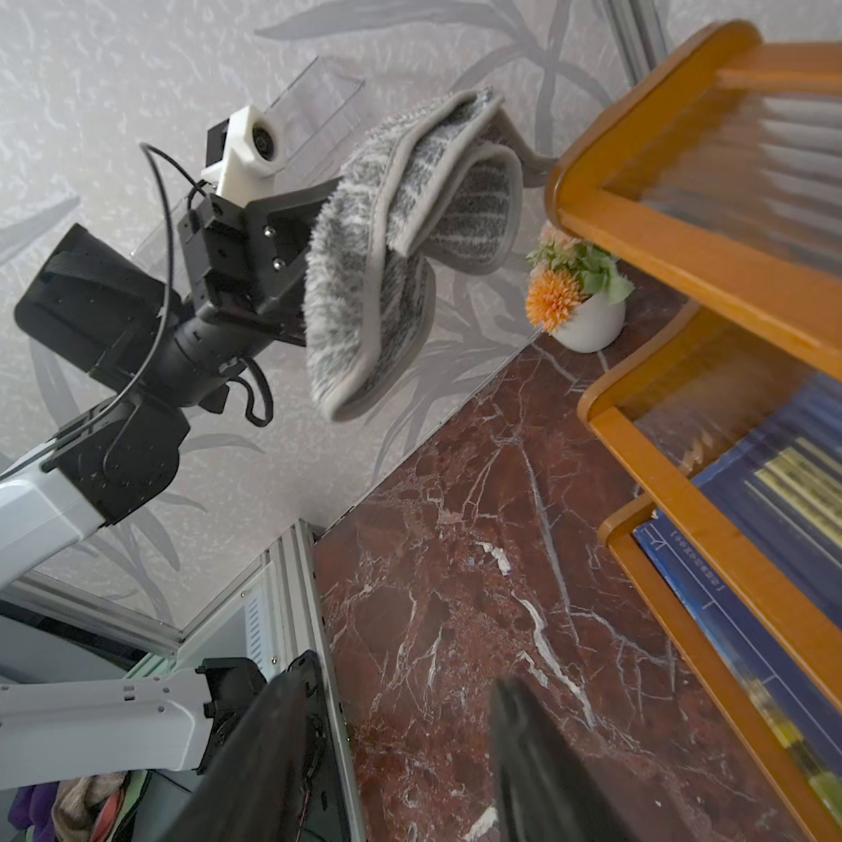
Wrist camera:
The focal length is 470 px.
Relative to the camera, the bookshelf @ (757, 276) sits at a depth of 14.9 centimetres.
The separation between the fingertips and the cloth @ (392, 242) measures 17.8 centimetres.
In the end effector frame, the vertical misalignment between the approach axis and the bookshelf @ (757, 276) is 6.0 centimetres up.
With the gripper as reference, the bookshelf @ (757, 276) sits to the right.
